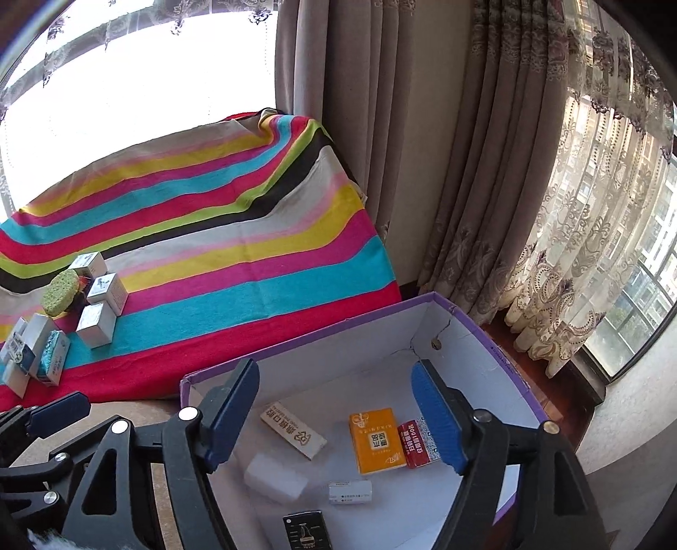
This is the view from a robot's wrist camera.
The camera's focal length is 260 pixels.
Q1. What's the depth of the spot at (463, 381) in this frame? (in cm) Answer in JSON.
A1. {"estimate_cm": 29.0}

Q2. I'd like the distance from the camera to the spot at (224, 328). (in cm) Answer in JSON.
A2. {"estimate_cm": 25.4}

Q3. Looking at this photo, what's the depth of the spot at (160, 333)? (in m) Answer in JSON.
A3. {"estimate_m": 0.239}

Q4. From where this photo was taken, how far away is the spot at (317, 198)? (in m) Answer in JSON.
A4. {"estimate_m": 0.383}

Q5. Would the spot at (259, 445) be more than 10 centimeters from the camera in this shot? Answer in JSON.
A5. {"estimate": true}

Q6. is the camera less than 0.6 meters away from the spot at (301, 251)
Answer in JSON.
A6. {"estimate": true}

